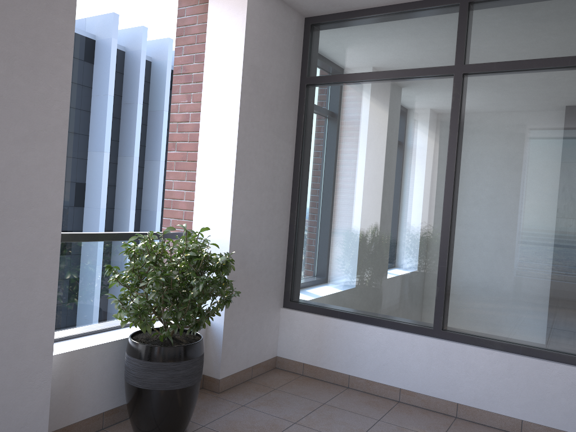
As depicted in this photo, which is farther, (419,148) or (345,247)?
(345,247)

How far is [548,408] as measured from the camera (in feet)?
10.2

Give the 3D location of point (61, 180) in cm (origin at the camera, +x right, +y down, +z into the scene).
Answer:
(-106, -16, 233)

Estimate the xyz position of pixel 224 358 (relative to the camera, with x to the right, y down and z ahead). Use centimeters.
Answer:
(-45, 101, 352)

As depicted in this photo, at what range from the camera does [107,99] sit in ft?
194

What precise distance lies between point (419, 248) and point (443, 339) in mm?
652

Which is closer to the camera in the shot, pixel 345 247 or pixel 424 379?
pixel 424 379

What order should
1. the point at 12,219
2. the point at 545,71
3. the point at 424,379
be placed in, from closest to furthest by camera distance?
the point at 12,219, the point at 545,71, the point at 424,379

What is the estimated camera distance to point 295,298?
13.5 feet

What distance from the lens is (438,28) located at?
3564 millimetres

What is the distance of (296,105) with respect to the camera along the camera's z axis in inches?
161

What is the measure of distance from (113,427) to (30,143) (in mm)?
1681

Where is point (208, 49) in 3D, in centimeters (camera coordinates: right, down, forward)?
(-57, -120, 360)

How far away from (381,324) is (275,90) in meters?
1.93

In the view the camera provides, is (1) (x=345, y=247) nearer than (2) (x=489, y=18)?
No

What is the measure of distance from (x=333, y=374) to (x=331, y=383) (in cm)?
7

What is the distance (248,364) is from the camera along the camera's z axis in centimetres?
378

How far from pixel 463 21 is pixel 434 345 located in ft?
7.38

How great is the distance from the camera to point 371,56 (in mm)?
3825

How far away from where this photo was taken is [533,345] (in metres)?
3.20

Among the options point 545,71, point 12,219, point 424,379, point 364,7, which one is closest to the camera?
point 12,219

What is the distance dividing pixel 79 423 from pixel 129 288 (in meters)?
0.75

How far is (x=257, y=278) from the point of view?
3800 millimetres
